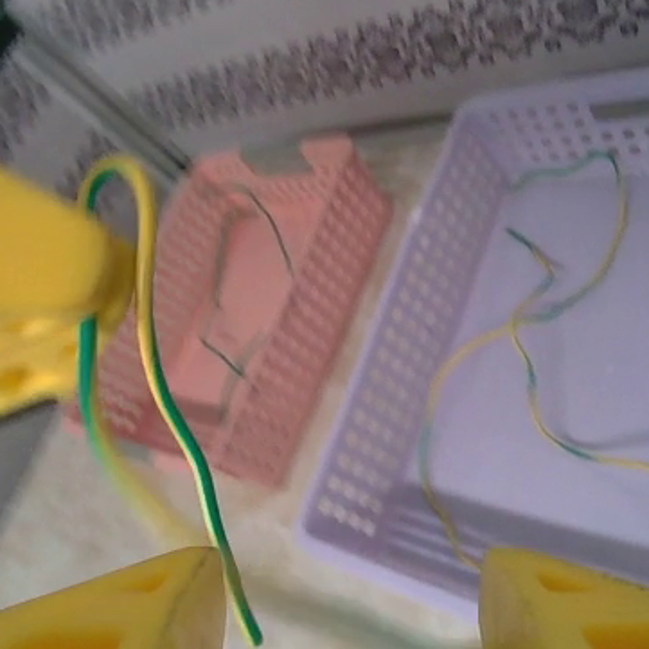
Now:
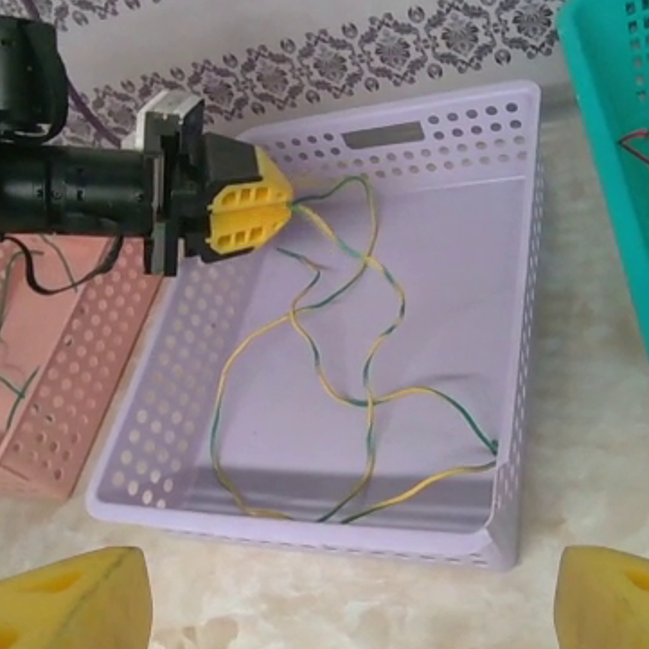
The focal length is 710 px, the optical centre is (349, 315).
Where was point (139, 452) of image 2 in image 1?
[347, 476]
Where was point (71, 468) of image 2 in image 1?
[281, 461]
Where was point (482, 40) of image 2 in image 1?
out of view
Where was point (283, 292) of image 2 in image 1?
[508, 288]
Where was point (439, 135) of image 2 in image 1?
out of view
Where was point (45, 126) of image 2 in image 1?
moved
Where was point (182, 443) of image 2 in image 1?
[393, 459]
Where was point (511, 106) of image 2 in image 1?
out of view
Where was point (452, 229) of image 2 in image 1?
out of view
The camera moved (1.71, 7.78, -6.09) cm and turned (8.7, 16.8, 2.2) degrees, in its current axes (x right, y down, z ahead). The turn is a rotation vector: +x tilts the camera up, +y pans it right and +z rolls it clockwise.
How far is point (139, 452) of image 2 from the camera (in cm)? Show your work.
Match in image 1: (347, 476)
Lens distortion: small
Without the rotation = (347, 476) rotated by (-8.7, -16.8, -2.2) degrees = (136, 610)
Shift in y = 610 - 452 = 158 px
Pixels from centre = 610 - 315 = 295 px
Depth = (focal length × move down - pixels from centre × move ahead) / shift = (710 × 7.78 - 295 × (-6.09)) / 158 = (5523.8 - (-1796.55)) / 158 = 7320.35 / 158 = 46.3 cm
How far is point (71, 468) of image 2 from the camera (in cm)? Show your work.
Match in image 1: (281, 461)
Lens distortion: small
Without the rotation = (281, 461) rotated by (-8.7, -16.8, -2.2) degrees = (58, 602)
Shift in y = 602 - 468 = 134 px
Pixels from centre = 602 - 315 = 287 px
Depth = (focal length × move down - pixels from centre × move ahead) / shift = (710 × 7.78 - 287 × (-6.09)) / 134 = (5523.8 - (-1747.83)) / 134 = 7271.63 / 134 = 54.3 cm
